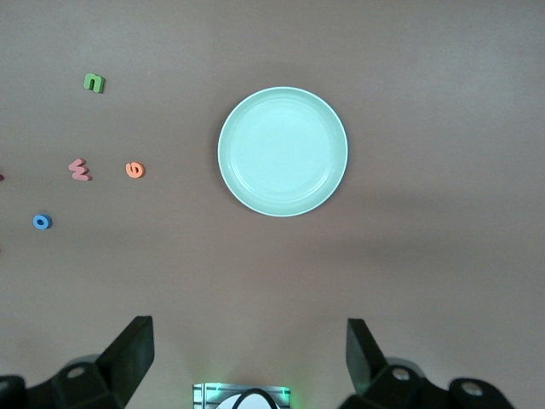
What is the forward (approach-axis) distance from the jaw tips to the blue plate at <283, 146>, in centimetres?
37.3 cm

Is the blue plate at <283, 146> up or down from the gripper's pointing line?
Up

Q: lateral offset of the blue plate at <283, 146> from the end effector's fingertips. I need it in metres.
Right 0.028 m

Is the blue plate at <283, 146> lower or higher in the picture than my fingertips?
Higher

